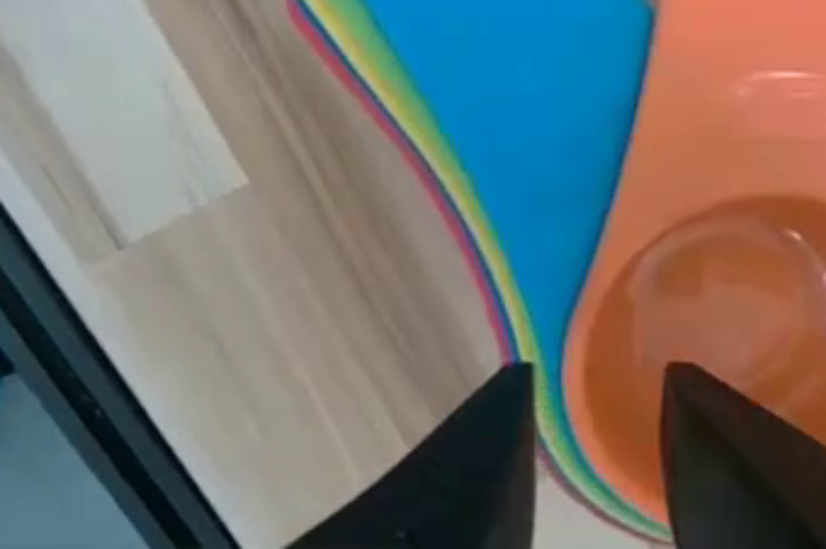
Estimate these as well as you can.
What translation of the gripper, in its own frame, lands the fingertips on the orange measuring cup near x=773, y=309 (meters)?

0.028 m right, 0.004 m up, 0.022 m forward

